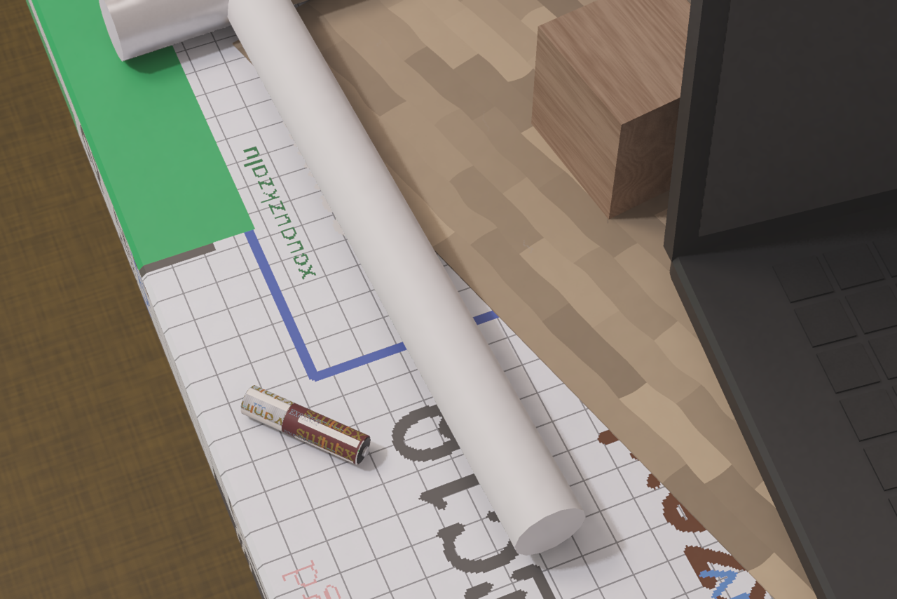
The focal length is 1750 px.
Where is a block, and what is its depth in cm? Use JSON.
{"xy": [613, 96], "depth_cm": 59.8}
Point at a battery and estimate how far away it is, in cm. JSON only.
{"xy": [305, 424], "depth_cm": 57.4}
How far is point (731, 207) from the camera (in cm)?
59.8
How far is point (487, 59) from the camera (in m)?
0.679
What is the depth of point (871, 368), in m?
0.583
